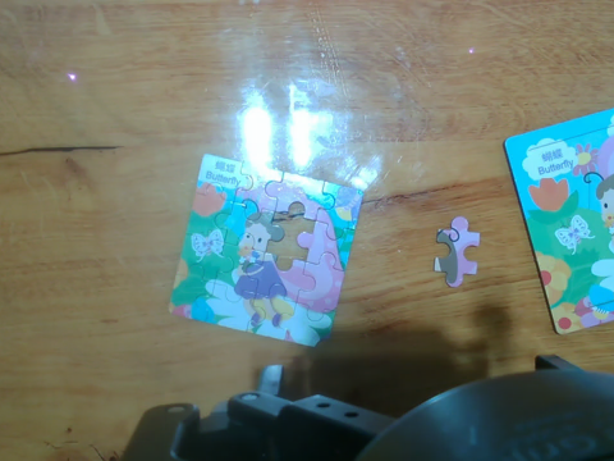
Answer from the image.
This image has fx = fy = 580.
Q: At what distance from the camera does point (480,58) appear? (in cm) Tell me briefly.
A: It's about 42.5cm away.
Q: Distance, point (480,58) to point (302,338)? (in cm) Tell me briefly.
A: The distance is about 24.3cm.
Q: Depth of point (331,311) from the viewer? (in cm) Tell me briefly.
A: Approximately 42.6cm.
